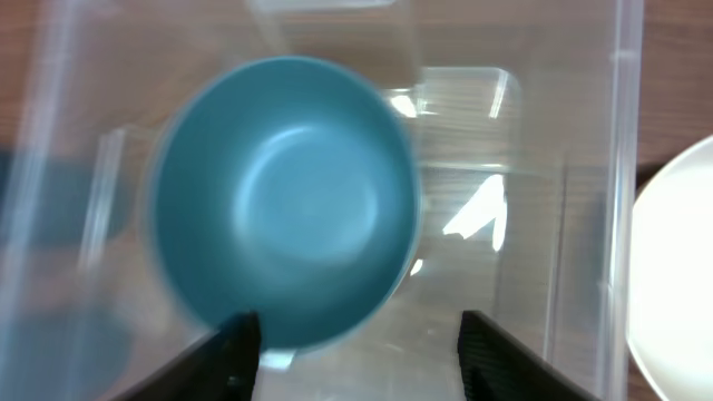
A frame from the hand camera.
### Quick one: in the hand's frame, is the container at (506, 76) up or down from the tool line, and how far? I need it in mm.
It's 43 millimeters up.

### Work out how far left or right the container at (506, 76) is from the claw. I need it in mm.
For the container at (506, 76): 112 millimeters right.

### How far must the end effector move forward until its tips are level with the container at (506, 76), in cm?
20.9 centimeters from the fingertips.

